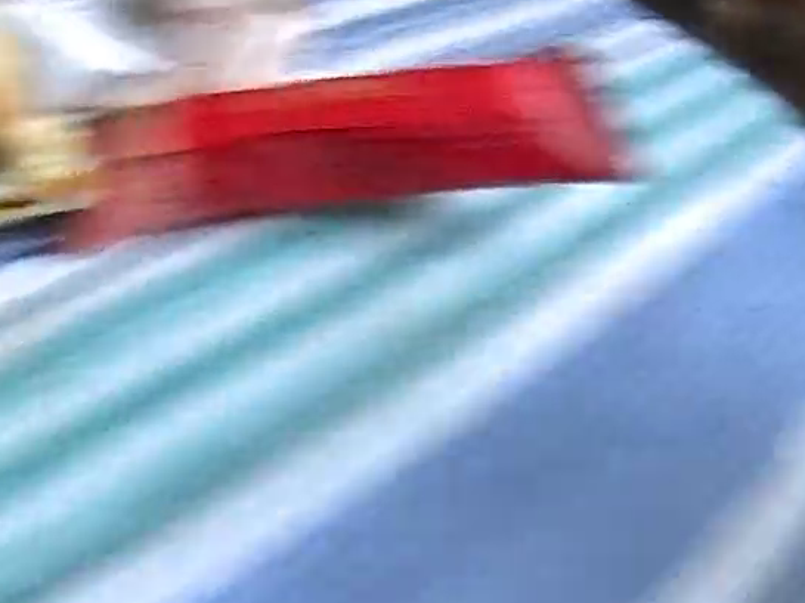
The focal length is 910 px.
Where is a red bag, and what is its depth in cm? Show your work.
Location: (502, 123)
Endpoints: (331, 77), (347, 202)
Size in the image = sqrt((347 - 331)^2 + (202 - 77)^2) = 126 px
Actual size ≈ 2.8 cm
Distance = focal length * actual size / size in the image = 910 * 2.8 / 126 = 20.2 cm
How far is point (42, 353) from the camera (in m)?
0.18
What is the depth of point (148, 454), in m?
0.17
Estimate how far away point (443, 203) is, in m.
0.22
